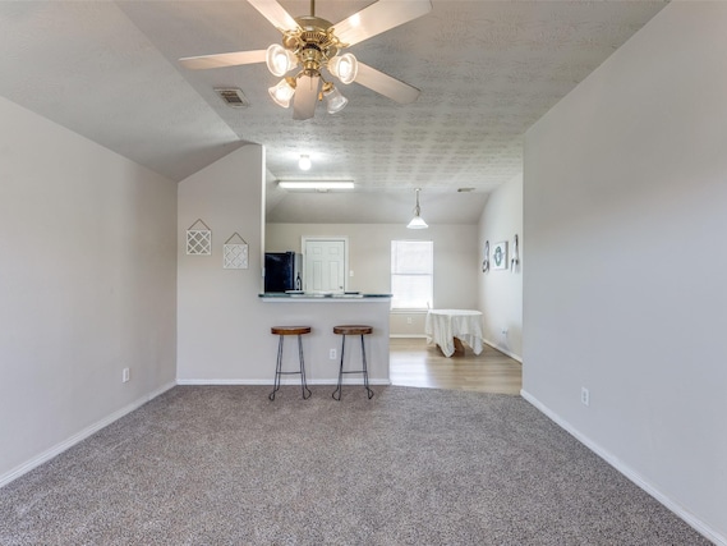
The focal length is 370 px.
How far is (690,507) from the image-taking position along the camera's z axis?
175cm

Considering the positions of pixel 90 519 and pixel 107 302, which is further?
pixel 107 302

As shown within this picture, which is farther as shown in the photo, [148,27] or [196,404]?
[196,404]

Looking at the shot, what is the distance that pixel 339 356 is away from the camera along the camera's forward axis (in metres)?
4.11

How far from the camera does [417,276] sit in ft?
24.2

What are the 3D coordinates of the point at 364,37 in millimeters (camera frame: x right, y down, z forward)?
(8, -1034, 1617)

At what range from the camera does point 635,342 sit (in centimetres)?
212

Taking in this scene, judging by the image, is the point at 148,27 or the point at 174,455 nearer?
the point at 148,27

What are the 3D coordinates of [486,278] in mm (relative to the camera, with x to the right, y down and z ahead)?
(2271, 92, 6702)

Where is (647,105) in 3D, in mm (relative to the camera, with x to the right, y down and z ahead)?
(1614, -952, 2035)

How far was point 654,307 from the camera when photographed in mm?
1978

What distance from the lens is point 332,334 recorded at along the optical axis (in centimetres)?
412

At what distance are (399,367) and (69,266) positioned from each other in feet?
11.9

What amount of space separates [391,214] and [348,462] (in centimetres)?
519

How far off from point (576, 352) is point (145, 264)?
3.84 metres

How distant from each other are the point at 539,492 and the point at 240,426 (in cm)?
220

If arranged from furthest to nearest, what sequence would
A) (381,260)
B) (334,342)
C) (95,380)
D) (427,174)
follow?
1. (381,260)
2. (427,174)
3. (334,342)
4. (95,380)

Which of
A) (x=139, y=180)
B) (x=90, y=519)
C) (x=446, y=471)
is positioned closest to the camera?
(x=90, y=519)

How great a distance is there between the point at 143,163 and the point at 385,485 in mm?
3395

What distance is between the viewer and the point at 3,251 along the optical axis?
220 centimetres

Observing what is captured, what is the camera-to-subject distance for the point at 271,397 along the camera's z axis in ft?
12.0

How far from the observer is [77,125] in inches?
104

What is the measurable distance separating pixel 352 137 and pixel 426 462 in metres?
3.01
